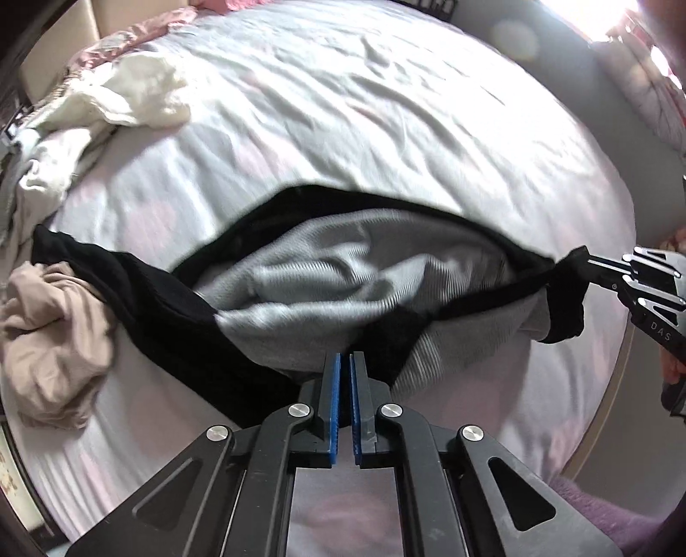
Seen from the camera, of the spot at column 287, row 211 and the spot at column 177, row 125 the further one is the spot at column 177, row 125.
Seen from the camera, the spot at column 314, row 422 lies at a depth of 2.8 inches.
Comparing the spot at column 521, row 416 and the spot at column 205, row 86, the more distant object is the spot at column 205, row 86.
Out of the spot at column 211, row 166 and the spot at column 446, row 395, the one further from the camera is the spot at column 211, row 166.
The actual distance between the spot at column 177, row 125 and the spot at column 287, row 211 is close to 10.3 inches.
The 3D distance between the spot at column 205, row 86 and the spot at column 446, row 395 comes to 22.4 inches.
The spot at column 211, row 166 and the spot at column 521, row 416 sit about 16.7 inches from each other.
